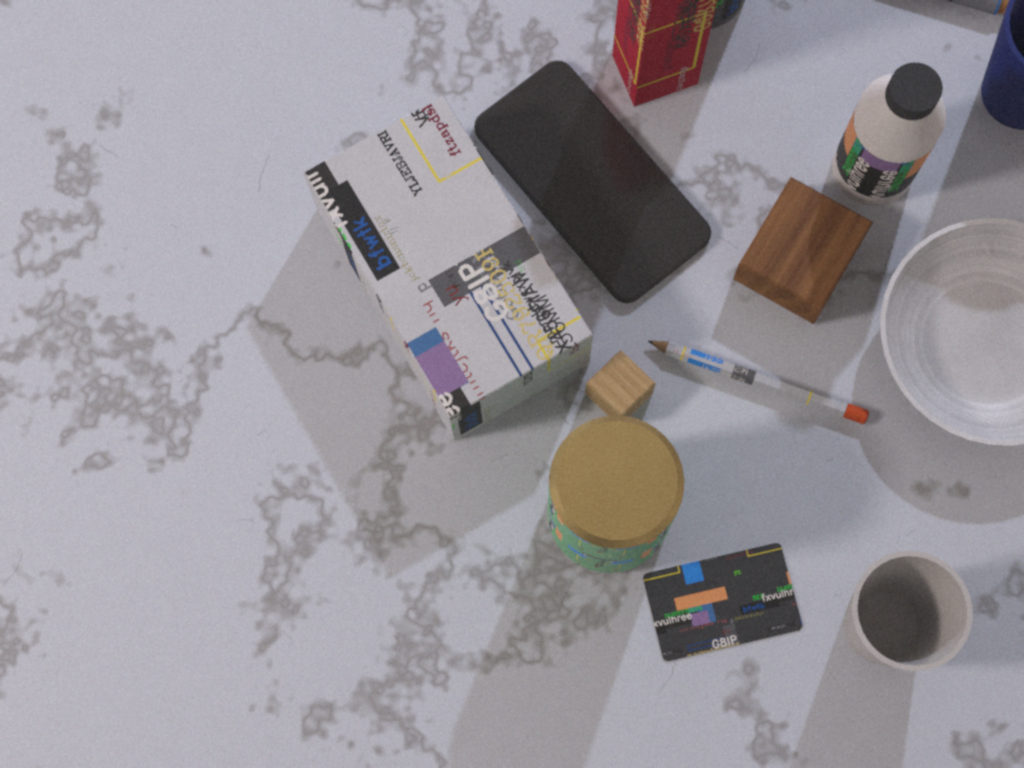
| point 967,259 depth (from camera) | 106 centimeters |
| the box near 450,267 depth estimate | 101 centimeters |
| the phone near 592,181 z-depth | 108 centimeters |
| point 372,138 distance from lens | 103 centimeters |
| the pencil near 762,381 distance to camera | 105 centimeters |
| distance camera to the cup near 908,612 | 102 centimeters |
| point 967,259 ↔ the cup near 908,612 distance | 22 centimeters |
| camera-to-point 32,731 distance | 101 centimeters |
